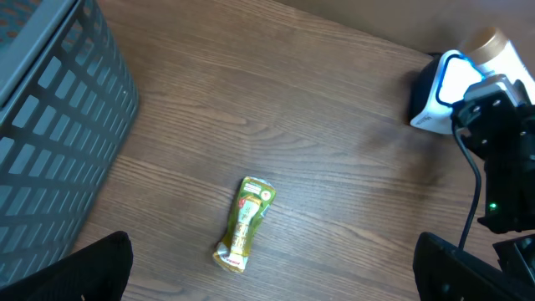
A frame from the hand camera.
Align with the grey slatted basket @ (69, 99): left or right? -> Left
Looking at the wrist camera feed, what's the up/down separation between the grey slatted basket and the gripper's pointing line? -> Up 0.5cm
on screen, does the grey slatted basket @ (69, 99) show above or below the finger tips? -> Above
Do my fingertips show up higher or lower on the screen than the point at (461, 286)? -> Higher
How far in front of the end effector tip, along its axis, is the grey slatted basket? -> 17.9cm
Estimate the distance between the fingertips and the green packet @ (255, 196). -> 30.6cm
